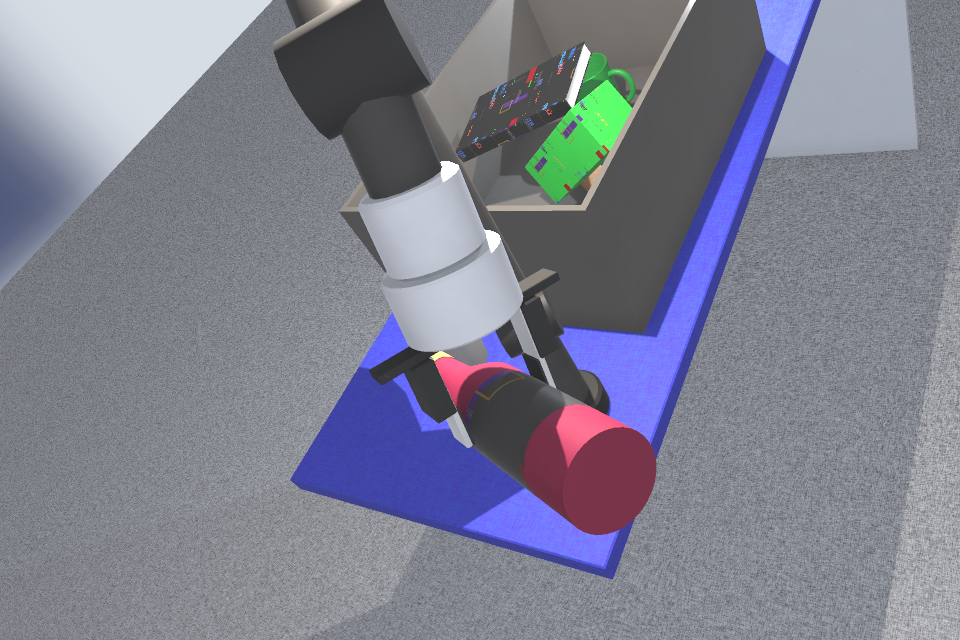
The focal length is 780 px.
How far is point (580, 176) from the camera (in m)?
1.11
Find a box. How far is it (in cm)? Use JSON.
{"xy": [579, 142], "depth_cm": 106.0}
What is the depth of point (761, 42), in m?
1.26
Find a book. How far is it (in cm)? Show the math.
Position in the image: (525, 103)
Edges: (462, 137), (585, 72)
Span in the image = sqrt((585 - 462)^2 + (137 - 72)^2) = 139 px
True span ≈ 21.2 cm
Depth = focal length * true span / span in the image = 780 * 21.2 / 139 = 119.0 cm
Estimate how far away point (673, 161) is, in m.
1.03
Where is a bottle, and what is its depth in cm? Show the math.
Position in the image: (553, 444)
Edges: (513, 478), (559, 390)
Span in the image = sqrt((559 - 513)^2 + (478 - 390)^2) = 99 px
True span ≈ 5.7 cm
Depth = focal length * true span / span in the image = 780 * 5.7 / 99 = 44.9 cm
